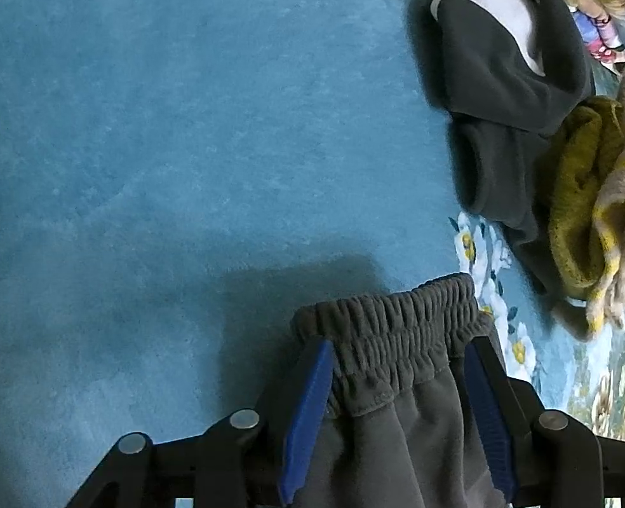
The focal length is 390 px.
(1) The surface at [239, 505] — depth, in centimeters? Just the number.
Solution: 5.7
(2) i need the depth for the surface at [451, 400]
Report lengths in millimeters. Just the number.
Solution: 181
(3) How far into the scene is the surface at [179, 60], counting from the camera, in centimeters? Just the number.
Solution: 17.0
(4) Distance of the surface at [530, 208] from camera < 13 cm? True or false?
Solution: False
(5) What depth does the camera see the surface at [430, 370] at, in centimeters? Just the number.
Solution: 17.9
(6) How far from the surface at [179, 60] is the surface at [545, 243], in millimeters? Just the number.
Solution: 347
